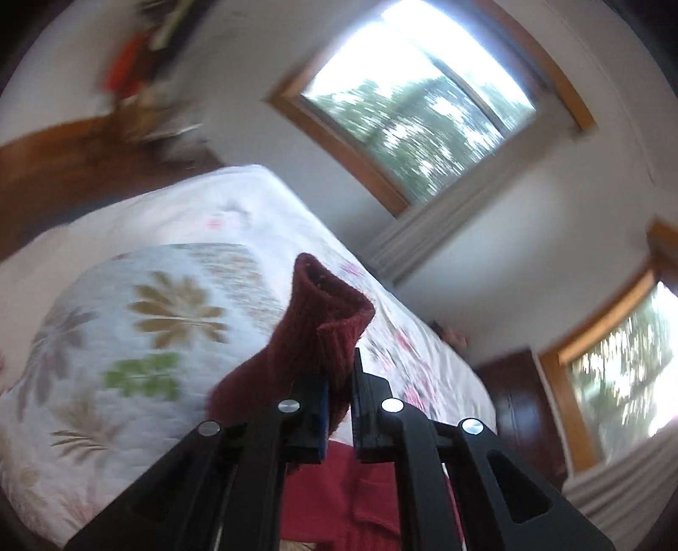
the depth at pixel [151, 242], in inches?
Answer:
21.4
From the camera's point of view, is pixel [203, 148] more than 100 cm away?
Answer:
Yep
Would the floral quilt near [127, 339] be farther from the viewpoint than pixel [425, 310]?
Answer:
Nope
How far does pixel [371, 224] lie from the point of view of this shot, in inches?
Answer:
73.0
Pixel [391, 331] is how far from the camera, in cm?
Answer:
114.4
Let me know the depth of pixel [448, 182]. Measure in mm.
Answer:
1581
